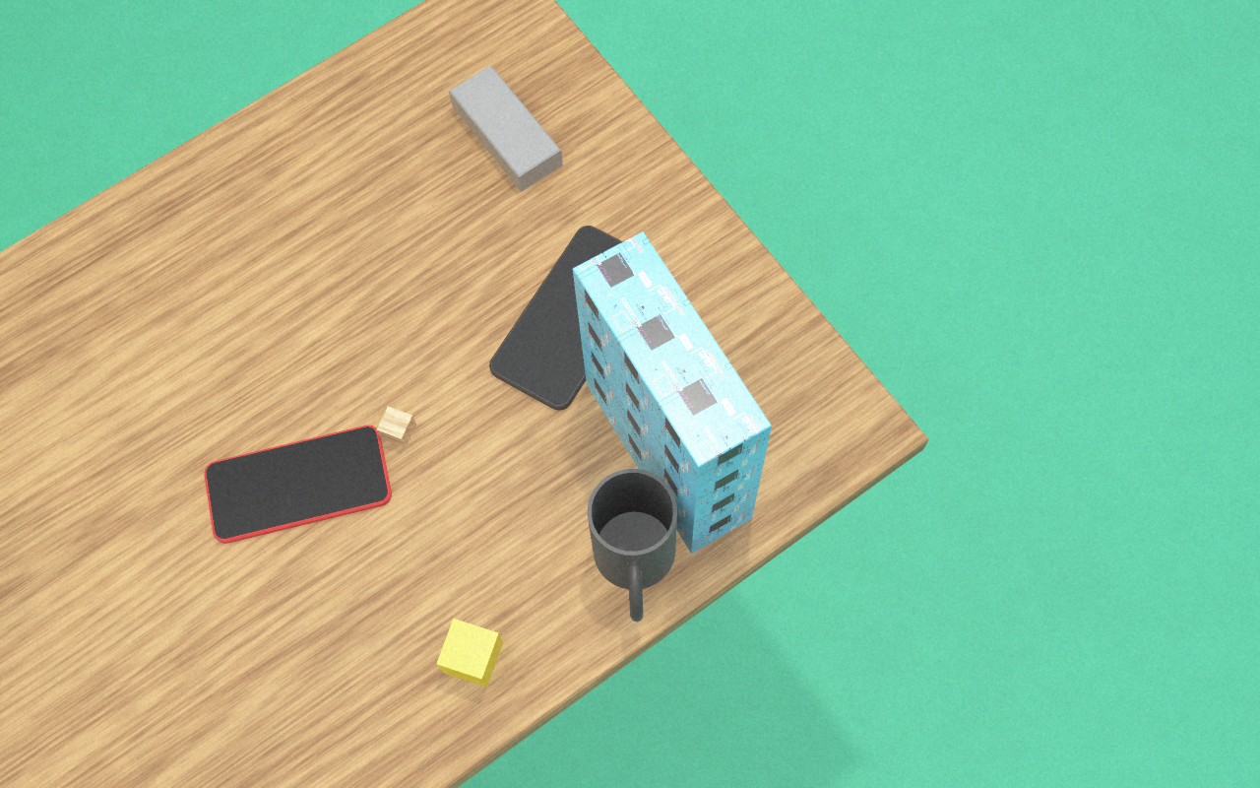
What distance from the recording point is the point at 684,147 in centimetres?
209.8

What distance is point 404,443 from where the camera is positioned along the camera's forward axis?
118.0 centimetres

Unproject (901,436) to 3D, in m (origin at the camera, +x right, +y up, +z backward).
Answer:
(0.221, -0.035, -1.184)

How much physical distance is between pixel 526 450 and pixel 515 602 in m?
0.126

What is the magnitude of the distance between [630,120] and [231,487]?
0.470m

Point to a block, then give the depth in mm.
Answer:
(506, 128), 1264 mm

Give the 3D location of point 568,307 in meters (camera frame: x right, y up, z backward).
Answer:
(-0.052, 0.072, -1.222)

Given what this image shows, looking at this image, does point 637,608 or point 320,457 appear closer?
point 637,608

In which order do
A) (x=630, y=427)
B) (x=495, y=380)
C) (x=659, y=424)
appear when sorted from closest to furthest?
(x=659, y=424) → (x=630, y=427) → (x=495, y=380)

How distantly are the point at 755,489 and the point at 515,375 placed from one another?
0.238m

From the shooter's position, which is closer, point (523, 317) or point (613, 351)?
point (613, 351)

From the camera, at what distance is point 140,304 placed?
123.9cm

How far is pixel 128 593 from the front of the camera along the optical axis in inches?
45.18

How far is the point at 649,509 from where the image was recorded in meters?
1.146

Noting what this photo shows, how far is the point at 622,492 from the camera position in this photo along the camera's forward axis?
1.108 meters

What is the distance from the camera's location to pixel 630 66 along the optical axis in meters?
2.149

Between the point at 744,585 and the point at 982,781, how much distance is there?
374mm

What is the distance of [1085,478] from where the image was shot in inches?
75.02

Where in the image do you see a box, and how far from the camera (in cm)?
(669, 389), 96.9 cm
